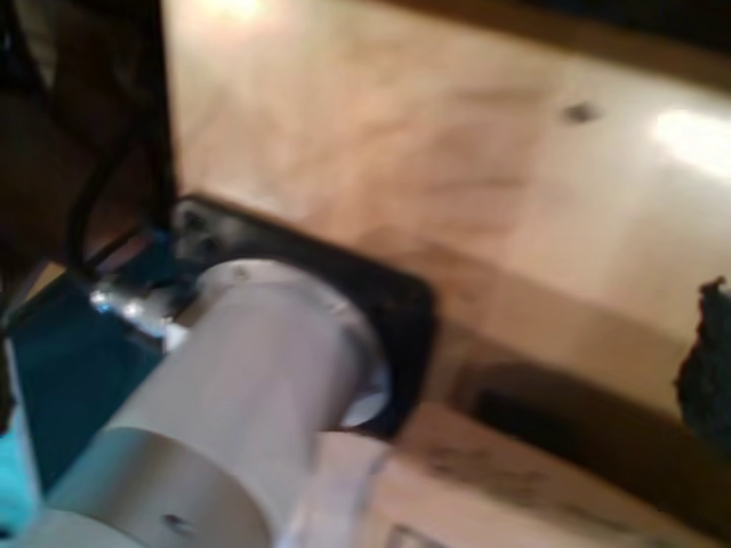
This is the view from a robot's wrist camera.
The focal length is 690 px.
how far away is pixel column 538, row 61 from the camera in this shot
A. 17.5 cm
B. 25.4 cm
B

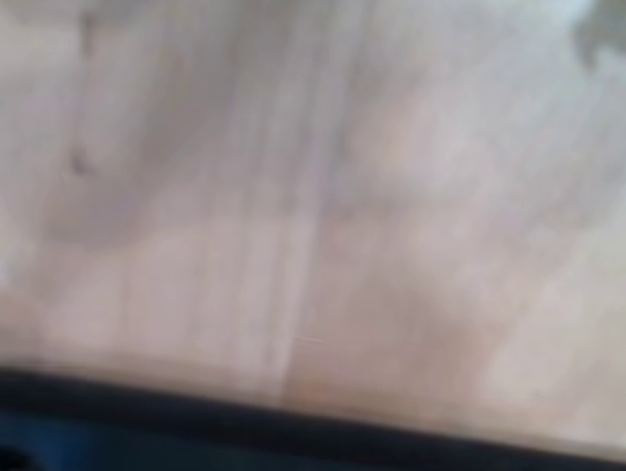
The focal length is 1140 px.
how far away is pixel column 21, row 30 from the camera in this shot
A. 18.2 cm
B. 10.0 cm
B

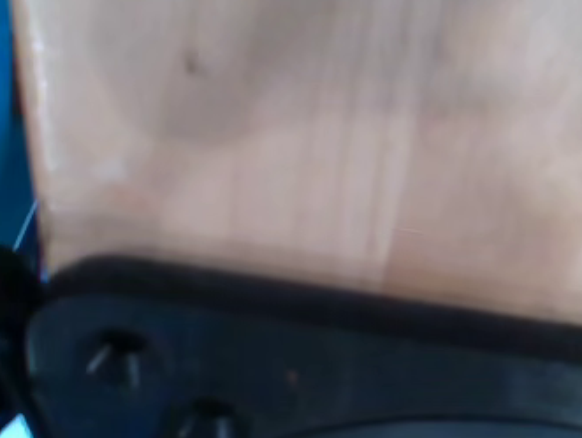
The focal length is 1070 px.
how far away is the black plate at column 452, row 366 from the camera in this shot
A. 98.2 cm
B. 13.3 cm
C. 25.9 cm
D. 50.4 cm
B

